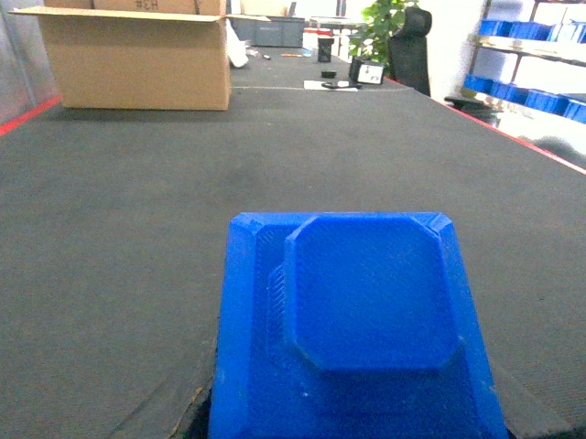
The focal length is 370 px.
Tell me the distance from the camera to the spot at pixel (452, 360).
6.3 cm
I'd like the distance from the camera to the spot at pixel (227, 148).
83.1 cm
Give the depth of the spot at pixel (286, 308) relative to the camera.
6.1 cm
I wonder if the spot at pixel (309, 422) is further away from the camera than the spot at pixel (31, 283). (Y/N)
N
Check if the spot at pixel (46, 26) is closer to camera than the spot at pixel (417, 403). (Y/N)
N
